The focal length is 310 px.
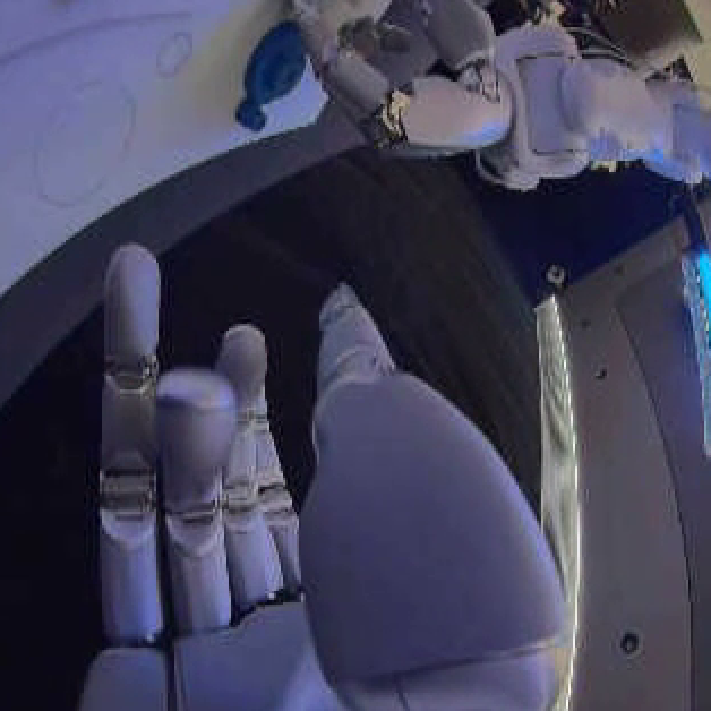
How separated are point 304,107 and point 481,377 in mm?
1411

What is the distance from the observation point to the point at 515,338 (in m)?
2.078

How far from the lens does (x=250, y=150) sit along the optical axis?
1.013ft

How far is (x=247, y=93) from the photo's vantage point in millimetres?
204

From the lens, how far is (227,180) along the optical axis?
0.308 metres

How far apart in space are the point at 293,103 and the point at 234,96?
0.340 ft

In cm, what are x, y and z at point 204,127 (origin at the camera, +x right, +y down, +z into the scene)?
(-11.0, -14.4, 19.6)

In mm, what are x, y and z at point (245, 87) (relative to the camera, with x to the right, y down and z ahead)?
(-80, -171, 199)

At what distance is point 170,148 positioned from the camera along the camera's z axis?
0.179 meters

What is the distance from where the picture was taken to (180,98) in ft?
0.503

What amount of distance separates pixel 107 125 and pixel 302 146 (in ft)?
1.103

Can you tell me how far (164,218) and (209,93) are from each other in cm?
11.7

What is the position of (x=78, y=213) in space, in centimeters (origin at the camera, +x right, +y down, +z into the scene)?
(-16.4, -7.8, 13.3)

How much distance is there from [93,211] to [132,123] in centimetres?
5.2

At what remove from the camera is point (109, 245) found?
199 millimetres

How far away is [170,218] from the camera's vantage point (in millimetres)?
258

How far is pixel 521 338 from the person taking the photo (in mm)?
2213
